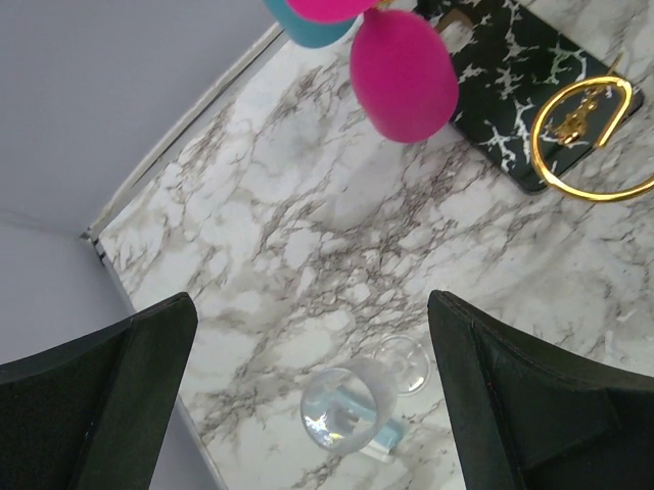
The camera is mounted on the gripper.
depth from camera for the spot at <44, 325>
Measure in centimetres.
Around 51.5 cm.
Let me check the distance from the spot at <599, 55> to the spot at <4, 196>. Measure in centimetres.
Around 75.5 cm.
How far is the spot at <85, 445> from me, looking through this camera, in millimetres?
Around 82 mm.
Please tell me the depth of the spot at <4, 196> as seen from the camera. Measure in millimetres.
Around 546 mm.
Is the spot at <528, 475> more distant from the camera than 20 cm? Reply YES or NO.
NO.
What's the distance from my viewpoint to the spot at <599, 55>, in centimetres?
Around 41.8 cm.
